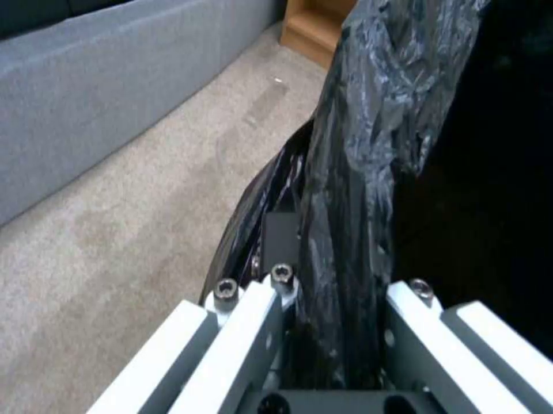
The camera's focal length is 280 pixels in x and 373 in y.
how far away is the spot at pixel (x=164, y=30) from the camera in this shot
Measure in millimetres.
Looks like 529 millimetres.
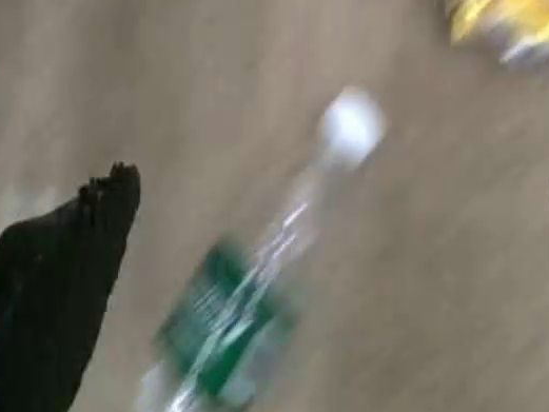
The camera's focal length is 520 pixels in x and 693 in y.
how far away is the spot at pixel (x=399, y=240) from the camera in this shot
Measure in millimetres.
Looks like 323 millimetres.
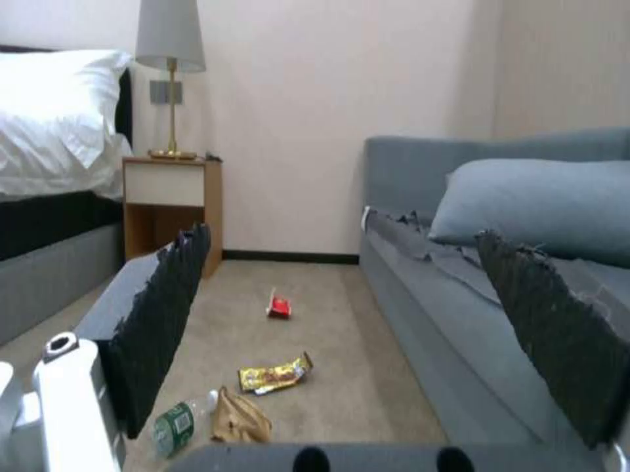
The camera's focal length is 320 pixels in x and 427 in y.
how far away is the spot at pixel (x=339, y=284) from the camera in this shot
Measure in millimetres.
Looks like 1619 millimetres.
